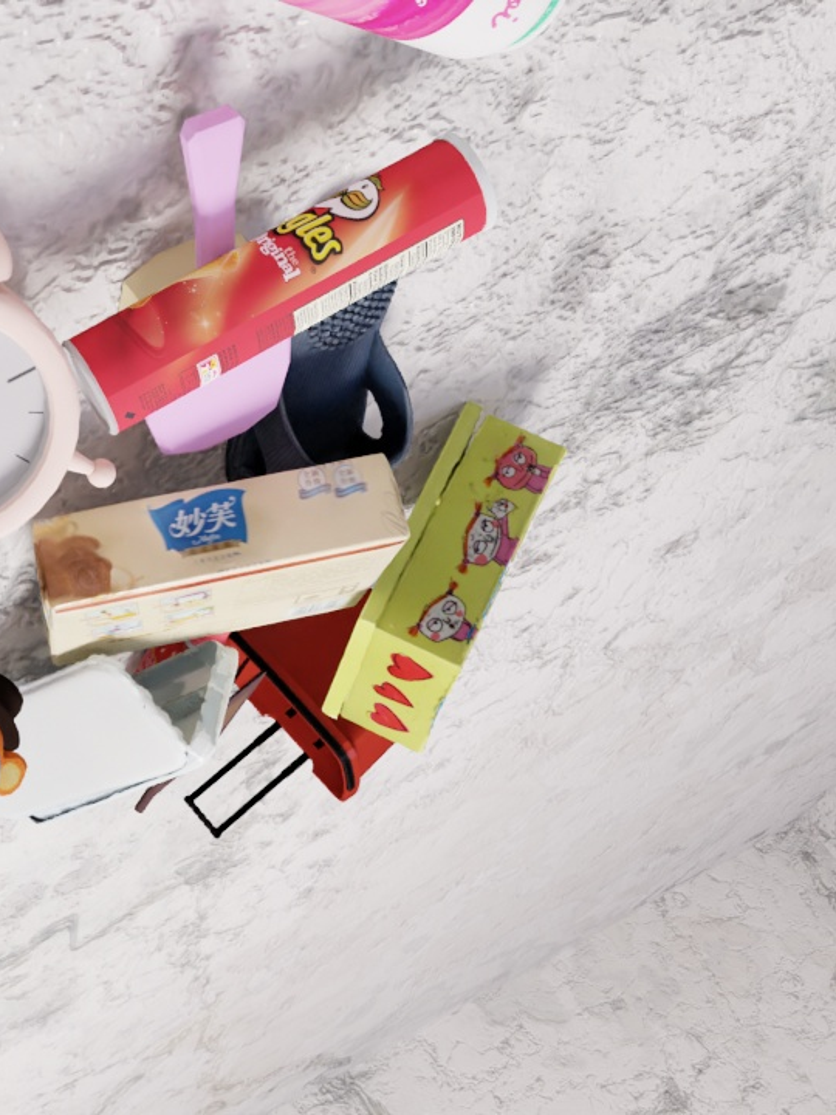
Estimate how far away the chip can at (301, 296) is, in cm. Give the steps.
Edge pixels: (87, 389), (479, 172)
Actual size across the view ~ 21.6 cm
Size in the image = sqrt((479 - 87)**2 + (389 - 172)**2) = 448 px
Focal length ~ 1420 px
Distance from the camera = focal length * actual size / size in the image = 1420 * 21.6 / 448 = 68.5 cm
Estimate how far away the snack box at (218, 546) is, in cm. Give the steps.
Edge pixels: (41, 596), (408, 525)
Actual size across the view ~ 22.4 cm
Size in the image = sqrt((408 - 41)**2 + (596 - 525)**2) = 374 px
Distance from the camera = focal length * actual size / size in the image = 1420 * 22.4 / 374 = 85.0 cm
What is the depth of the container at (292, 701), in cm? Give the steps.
Edge pixels: (183, 799), (389, 748)
Actual size across the view ~ 16.1 cm
Size in the image = sqrt((389 - 183)**2 + (799 - 748)**2) = 212 px
Distance from the camera = focal length * actual size / size in the image = 1420 * 16.1 / 212 = 107.8 cm
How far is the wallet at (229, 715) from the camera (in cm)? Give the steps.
Edge pixels: (144, 650), (143, 813)
Actual size across the view ~ 11.4 cm
Size in the image = sqrt((144 - 143)**2 + (813 - 650)**2) = 163 px
Distance from the camera = focal length * actual size / size in the image = 1420 * 11.4 / 163 = 99.3 cm
